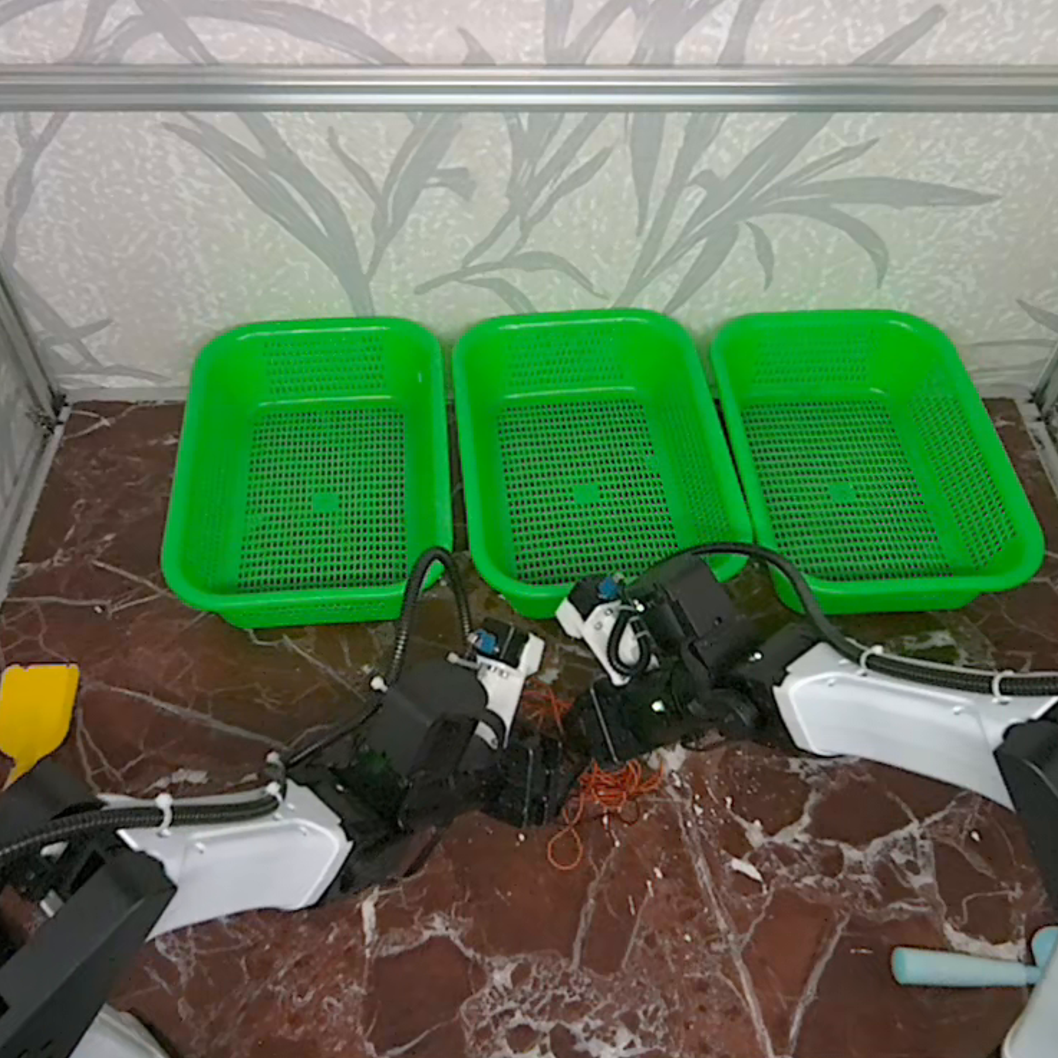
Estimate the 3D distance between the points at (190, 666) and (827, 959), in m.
0.618
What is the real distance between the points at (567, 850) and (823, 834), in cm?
22.0
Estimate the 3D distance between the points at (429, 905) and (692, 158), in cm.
73.7
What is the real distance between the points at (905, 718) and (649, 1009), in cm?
37.4
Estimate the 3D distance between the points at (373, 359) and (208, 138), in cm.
29.8
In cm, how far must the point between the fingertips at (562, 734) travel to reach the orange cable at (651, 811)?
10.4
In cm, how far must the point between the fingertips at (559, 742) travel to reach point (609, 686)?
8.8
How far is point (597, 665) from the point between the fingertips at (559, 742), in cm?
8.9
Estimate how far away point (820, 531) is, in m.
1.106
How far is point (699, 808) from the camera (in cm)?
92.1
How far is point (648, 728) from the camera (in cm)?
81.2
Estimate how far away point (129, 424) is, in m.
1.218
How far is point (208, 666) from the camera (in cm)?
101.4
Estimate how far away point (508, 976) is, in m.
0.832
